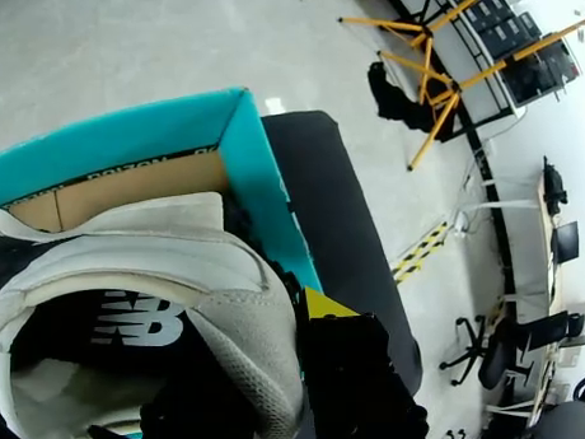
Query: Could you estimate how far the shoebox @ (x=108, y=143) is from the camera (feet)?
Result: 0.7 feet
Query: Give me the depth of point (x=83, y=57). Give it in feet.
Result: 2.9 feet
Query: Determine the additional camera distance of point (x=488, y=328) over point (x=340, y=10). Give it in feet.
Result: 1.3 feet
